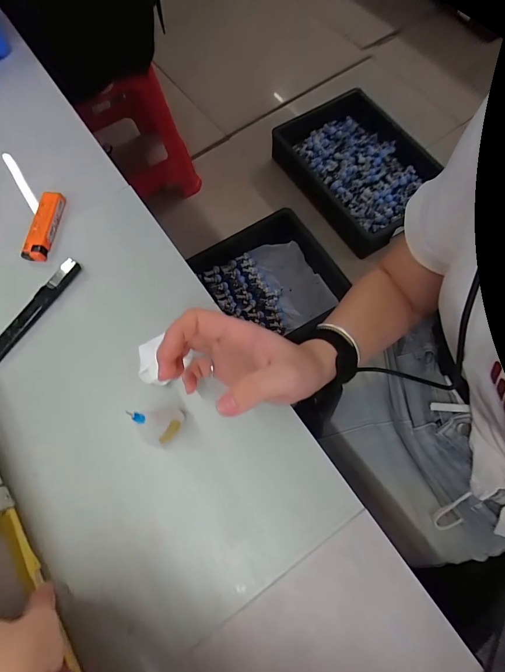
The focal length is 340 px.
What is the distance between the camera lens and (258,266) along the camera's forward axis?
46.24 inches

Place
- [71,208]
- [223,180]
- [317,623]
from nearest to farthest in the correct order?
[317,623], [71,208], [223,180]

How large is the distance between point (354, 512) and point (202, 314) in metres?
0.194

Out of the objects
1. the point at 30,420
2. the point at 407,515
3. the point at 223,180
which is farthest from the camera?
the point at 223,180

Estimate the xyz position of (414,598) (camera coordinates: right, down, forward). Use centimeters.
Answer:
(11.9, 19.3, 25.3)

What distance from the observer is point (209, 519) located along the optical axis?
0.889ft

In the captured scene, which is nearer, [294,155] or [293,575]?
[293,575]

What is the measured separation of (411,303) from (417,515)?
253 mm

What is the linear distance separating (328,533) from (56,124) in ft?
2.074

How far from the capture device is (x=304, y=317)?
1.128m

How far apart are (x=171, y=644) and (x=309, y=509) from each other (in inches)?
5.33

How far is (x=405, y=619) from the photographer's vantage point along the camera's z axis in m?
0.249

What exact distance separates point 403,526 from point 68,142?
0.716 meters

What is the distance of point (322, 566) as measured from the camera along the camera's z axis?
0.260 meters

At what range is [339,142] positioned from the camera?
4.328ft

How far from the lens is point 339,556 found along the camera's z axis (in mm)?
261

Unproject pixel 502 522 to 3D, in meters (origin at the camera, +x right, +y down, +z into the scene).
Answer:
(0.276, 0.205, 0.378)

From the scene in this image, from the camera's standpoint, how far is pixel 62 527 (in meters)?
0.275

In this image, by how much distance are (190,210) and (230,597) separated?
153.7 cm

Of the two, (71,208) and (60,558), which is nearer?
(60,558)

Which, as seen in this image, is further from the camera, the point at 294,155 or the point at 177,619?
the point at 294,155

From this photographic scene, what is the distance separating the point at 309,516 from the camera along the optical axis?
0.891ft

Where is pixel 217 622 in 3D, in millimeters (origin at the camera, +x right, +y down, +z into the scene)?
(-25, 208, 249)
